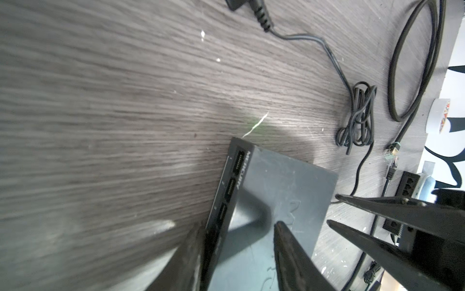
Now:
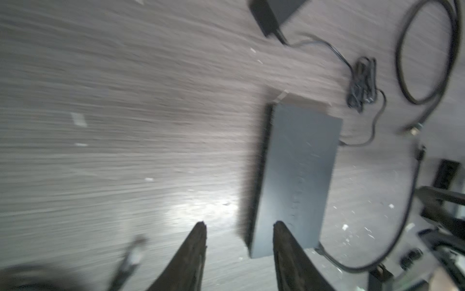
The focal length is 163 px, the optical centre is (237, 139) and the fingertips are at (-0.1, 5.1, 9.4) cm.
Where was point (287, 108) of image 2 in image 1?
[267, 158]
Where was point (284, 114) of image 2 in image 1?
[262, 168]
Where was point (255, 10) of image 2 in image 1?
out of view
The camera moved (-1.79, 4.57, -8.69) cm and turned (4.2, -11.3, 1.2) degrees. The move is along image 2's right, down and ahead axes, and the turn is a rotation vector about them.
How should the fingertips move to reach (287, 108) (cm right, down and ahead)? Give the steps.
In image 1: (267, 158)
Lens distortion: small
Corrected for the turn = (267, 158) rotated by (-4.2, 11.3, -1.2) degrees = (303, 171)
Shift in y = 171 - 108 = 63 px
Pixels from centre = 171 - 139 = 32 px
Depth = (focal length * move down - pixels from centre * move ahead) / shift = (163 * 4.57 - 32 * (-8.69)) / 63 = (744.91 - (-278.08)) / 63 = 1022.99 / 63 = 16.2 cm
Right of the camera ~ 4.9 cm
Down from the camera ~ -2.8 cm
Offset = (right, down, depth) - fingertips = (4.9, -2.8, 16.2) - (-0.1, 5.1, 9.4) = (5.0, -7.9, 6.8) cm
Between the fingers? no
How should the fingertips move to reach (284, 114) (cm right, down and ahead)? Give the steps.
In image 1: (262, 168)
Lens distortion: small
Corrected for the turn = (262, 168) rotated by (-4.2, 11.3, -1.2) degrees = (298, 182)
Shift in y = 182 - 114 = 68 px
Pixels from centre = 182 - 139 = 43 px
Depth = (focal length * move down - pixels from centre * move ahead) / shift = (163 * 4.57 - 43 * (-8.69)) / 68 = (744.91 - (-373.67)) / 68 = 1118.58 / 68 = 16.4 cm
Right of the camera = (x - centre x) * depth / focal length = (284 - 237) * 16.4 / 163 = 4.7 cm
Down from the camera = (y - centre y) * depth / focal length = (114 - 139) * 16.4 / 163 = -2.5 cm
Offset = (right, down, depth) - fingertips = (4.7, -2.5, 16.4) - (-0.1, 5.1, 9.4) = (4.8, -7.6, 7.0) cm
Between the fingers? no
